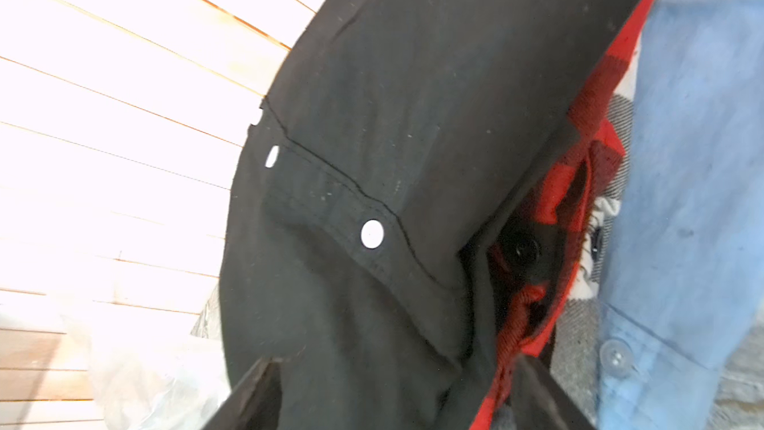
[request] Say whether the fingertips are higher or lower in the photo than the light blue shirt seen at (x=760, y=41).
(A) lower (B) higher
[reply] A
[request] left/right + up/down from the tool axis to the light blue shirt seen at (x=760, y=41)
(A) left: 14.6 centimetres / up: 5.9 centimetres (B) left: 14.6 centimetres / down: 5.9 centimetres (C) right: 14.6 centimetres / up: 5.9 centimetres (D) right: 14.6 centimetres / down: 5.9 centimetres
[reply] C
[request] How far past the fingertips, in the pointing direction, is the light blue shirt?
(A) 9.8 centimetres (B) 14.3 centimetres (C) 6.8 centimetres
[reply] A
